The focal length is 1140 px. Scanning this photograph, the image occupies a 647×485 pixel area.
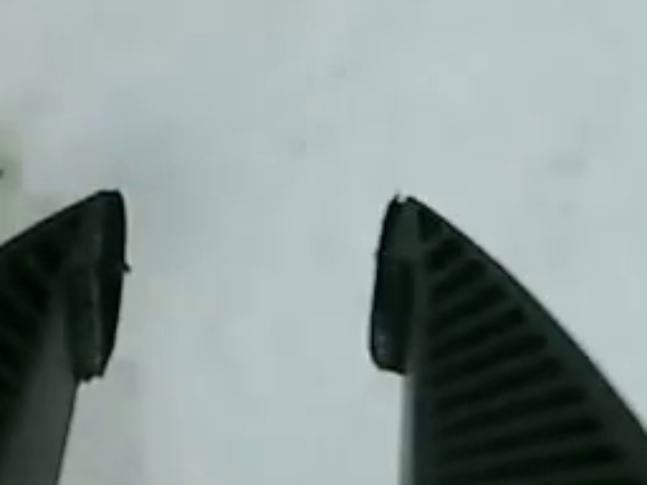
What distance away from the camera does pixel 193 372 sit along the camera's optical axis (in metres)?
0.204

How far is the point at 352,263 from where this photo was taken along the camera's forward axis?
19.0 cm

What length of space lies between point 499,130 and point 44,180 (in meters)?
0.072

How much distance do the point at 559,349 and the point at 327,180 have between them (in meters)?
0.076

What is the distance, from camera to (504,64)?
0.170 metres

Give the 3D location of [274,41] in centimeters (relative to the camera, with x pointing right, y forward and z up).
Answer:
(-0.7, 16.8, 3.0)

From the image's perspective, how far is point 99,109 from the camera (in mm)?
174

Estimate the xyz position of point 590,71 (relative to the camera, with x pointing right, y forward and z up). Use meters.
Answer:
(0.039, 0.171, 0.025)

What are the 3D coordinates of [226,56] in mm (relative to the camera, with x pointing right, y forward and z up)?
(-14, 169, 28)

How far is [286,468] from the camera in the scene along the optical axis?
21.7 centimetres

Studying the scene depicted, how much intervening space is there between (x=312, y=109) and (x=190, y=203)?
2.6 cm

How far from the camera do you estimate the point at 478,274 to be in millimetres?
123

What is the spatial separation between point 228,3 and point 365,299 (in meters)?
0.057

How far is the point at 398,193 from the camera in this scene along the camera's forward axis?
0.599 ft

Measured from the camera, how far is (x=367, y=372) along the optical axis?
20.4 centimetres

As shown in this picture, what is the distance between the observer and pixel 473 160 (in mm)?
179

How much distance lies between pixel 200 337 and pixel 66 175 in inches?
1.51

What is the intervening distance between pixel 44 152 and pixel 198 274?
0.109 ft
